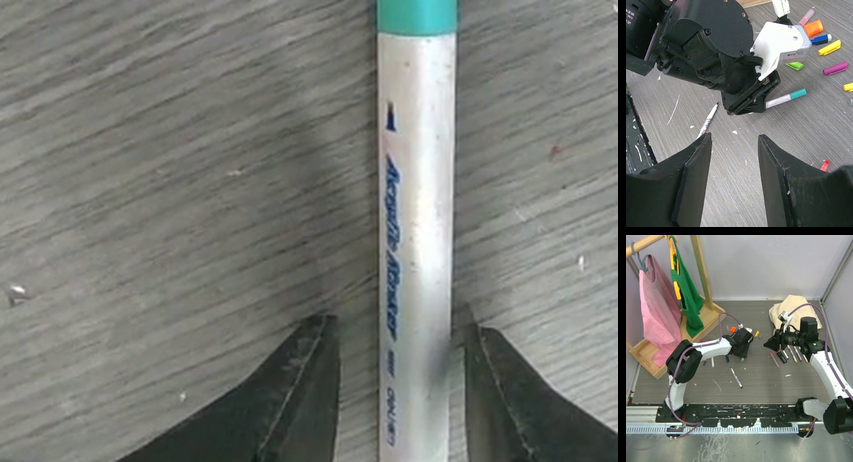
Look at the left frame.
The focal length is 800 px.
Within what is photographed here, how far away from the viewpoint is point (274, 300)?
0.490 feet

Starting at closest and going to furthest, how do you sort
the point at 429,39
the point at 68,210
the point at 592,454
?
1. the point at 592,454
2. the point at 429,39
3. the point at 68,210

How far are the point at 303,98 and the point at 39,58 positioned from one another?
4.3cm

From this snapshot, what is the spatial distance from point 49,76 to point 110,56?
11 millimetres

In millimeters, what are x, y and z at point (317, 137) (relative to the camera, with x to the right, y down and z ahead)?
(2, -16, 139)

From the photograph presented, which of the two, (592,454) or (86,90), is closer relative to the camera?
(592,454)

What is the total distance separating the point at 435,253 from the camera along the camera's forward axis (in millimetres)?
135

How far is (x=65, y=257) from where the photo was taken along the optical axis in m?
0.147

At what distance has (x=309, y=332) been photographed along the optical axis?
0.437ft

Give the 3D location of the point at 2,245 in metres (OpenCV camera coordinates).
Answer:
(-0.053, 0.003, 0.147)

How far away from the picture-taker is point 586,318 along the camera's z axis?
15.0cm

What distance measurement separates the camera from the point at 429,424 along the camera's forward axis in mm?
147

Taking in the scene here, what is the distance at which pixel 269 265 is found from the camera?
5.79 inches

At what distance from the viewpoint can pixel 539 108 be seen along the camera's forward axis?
0.137m

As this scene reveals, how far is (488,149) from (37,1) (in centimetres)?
7.8

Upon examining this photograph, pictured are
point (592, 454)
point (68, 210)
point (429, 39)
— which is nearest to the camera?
point (592, 454)

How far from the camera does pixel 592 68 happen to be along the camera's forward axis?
134mm

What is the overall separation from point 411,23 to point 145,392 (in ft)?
0.278

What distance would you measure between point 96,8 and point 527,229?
0.270 ft

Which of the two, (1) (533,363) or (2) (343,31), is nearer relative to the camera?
(2) (343,31)

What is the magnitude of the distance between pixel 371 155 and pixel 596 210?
4.3 cm

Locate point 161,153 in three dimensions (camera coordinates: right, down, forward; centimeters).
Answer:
(-2.5, -1.3, 14.1)
